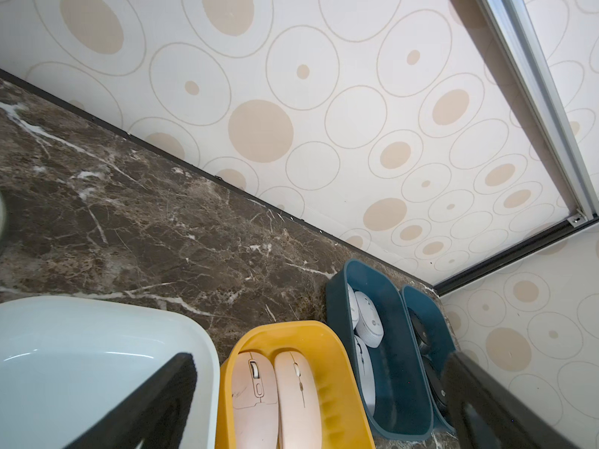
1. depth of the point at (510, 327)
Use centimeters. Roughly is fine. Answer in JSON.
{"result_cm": 66}
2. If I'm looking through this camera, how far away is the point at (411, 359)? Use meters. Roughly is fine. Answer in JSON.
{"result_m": 0.42}
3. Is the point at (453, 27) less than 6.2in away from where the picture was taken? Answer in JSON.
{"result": false}
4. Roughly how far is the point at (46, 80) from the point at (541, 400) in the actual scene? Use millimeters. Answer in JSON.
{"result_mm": 1107}
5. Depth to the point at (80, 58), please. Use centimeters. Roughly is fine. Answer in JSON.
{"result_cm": 34}
